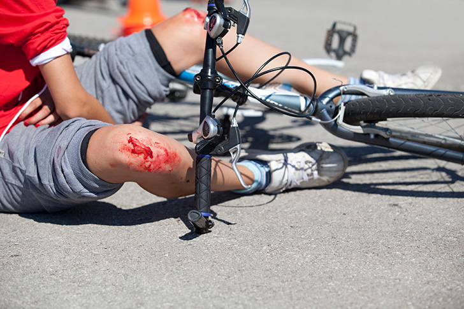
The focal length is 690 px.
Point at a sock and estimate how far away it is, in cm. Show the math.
Position in the image: (258, 176)
Opposite edges: (250, 193), (260, 161)
Size in the image = sqrt((260 - 250)^2 + (193 - 161)^2) = 34 px
True size ≈ 7.7 cm
Distance = focal length * true size / size in the image = 690 * 7.7 / 34 = 156.3 cm
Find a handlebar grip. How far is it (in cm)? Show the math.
Position in the image: (203, 183)
Opposite edges: (203, 155), (203, 212)
Size in the image = 212 - 155 = 57 px
True size ≈ 11.3 cm
Distance = focal length * true size / size in the image = 690 * 11.3 / 57 = 136.8 cm
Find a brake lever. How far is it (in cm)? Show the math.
Position in the image: (233, 150)
Opposite edges: (232, 118), (243, 187)
Size in the image = sqrt((243 - 232)^2 + (187 - 118)^2) = 70 px
True size ≈ 13.8 cm
Distance = focal length * true size / size in the image = 690 * 13.8 / 70 = 136.0 cm
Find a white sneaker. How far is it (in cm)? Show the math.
Position in the image: (302, 167)
Opposite edges: (241, 158), (347, 162)
Size in the image = sqrt((347 - 241)^2 + (162 - 158)^2) = 106 px
True size ≈ 25.0 cm
Distance = focal length * true size / size in the image = 690 * 25.0 / 106 = 162.7 cm
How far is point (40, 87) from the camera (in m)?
1.53
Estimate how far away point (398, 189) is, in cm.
166.2
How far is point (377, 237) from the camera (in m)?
1.40
